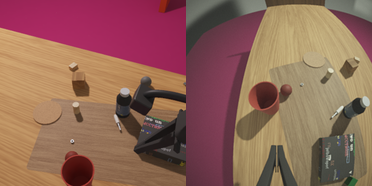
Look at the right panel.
Determine the lateral and vertical displacement of the end effector required to align it with the cube @ column 351, row 181 in the tool frame. Answer in cm. Go 25.1 cm to the right and 20.8 cm down.
Determine the lateral and vertical displacement of the end effector required to align it with the cup in the tool frame. Answer in cm. Go 4.1 cm to the left and 2.2 cm up.
Determine the lateral and vertical displacement of the end effector required to align it with the coaster in the tool frame. Answer in cm. Go 17.0 cm to the right and 18.5 cm up.
Determine the lateral and vertical displacement of the end effector required to align it with the ball @ column 286, row 90 in the tool frame. Answer in cm. Go 3.1 cm to the right and 5.1 cm up.
Determine the lateral and vertical displacement of the end effector required to align it with the bottle in the tool frame. Answer in cm. Go 23.3 cm to the right and 2.3 cm up.
Determine the lateral and vertical displacement of the end effector required to align it with the cylinder in the tool frame. Answer in cm. Go 20.2 cm to the right and 12.0 cm up.
